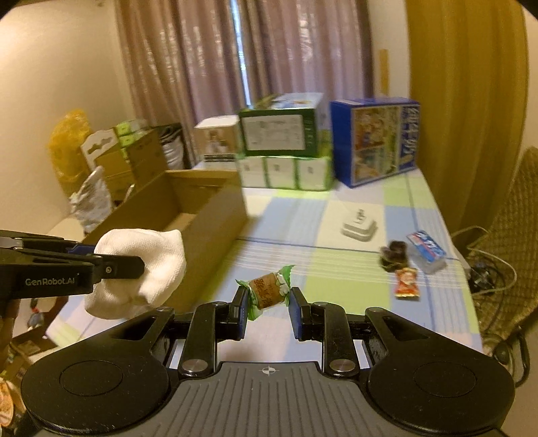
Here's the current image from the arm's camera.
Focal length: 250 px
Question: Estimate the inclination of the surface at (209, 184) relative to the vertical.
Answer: 0°

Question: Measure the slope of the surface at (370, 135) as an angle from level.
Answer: 89°

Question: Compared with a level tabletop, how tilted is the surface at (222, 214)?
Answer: 89°

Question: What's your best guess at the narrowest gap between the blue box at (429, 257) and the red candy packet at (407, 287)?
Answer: 0.6 inches

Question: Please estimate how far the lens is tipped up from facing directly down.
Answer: 55°

